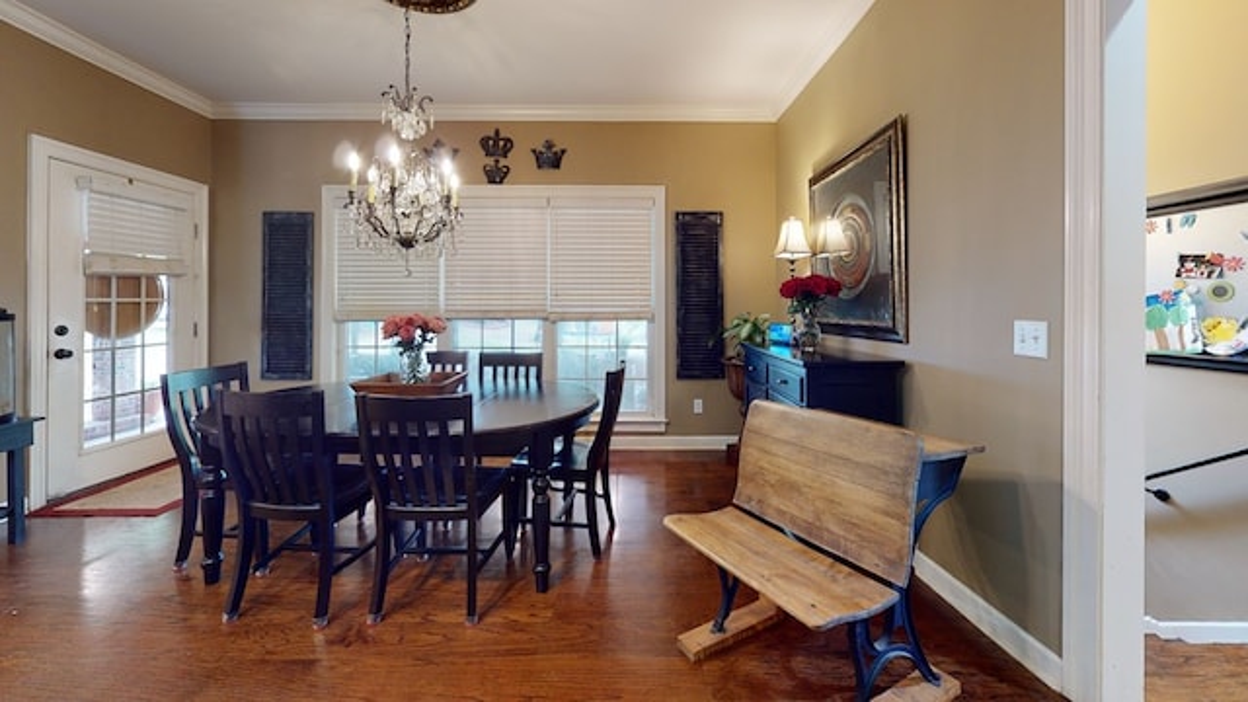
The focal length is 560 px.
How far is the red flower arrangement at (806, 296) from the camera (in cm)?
283.0
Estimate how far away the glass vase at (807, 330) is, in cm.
286.7
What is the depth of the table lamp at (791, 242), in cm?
356.2
